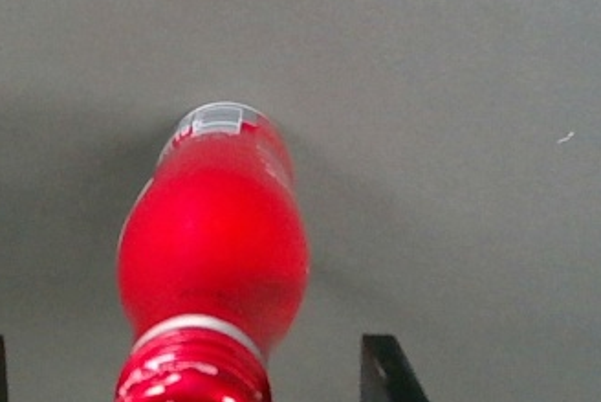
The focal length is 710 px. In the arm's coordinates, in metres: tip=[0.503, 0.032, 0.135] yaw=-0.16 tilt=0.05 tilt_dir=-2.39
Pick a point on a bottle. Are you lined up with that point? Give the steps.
Bottle: at (215, 243)
Spot straight below the gripper: (174, 355)
Offset right in the picture ≈ 0.009 m
Offset up in the picture ≈ 0.021 m
Picture right, in the arm's axes = (cos(yaw), sin(yaw)) = (cos(-0.16), sin(-0.16)) = (0.987, -0.159)
Picture up, in the arm's axes = (-sin(yaw), cos(yaw)) = (0.159, 0.987)
Move = offset right × picture right + offset up × picture up = 0.009 × (0.987, -0.159) + 0.021 × (0.159, 0.987) = (0.012, 0.019) m
Target = tip + move = (0.503, 0.032) + (0.012, 0.019) = (0.515, 0.051) m
Length of the move = √(0.012² + 0.019²) = 0.022 m
Lined up (within 0.02 m)? 0.022 ≥ 0.02, so no
